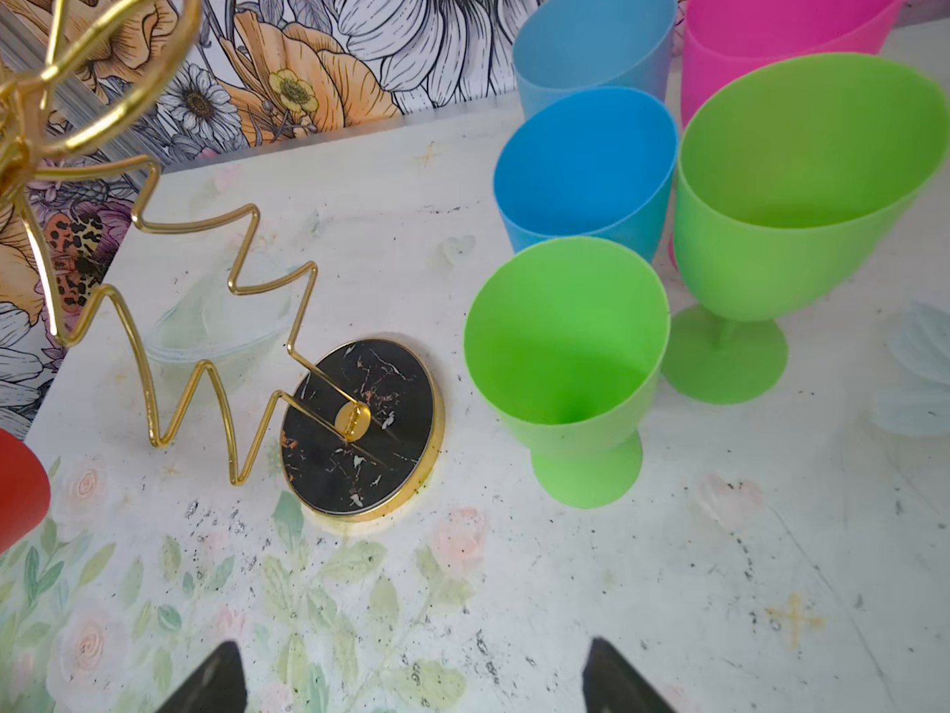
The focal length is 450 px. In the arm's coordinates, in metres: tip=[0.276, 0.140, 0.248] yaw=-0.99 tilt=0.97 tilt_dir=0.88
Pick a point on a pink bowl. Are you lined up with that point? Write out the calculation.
Pink bowl: pixel (755, 22)
Spot straight below the gripper: (554, 642)
Gap right in the picture ≈ 0.161 m
Gap up in the picture ≈ 0.281 m
Picture right, in the arm's axes = (cos(yaw), sin(yaw)) = (cos(-0.99), sin(-0.99)) = (0.549, -0.836)
Picture up, in the arm's axes = (-sin(yaw), cos(yaw)) = (0.836, 0.549)
Move = gap right × picture right + gap up × picture up = 0.161 × (0.549, -0.836) + 0.281 × (0.836, 0.549) = (0.323, 0.020) m
Target = tip + move = (0.276, 0.140) + (0.323, 0.020) = (0.599, 0.160) m
Distance to move = √(0.323² + 0.020²) = 0.324 m
Lined up (within 0.02 m)? 0.324 ≥ 0.02, so no
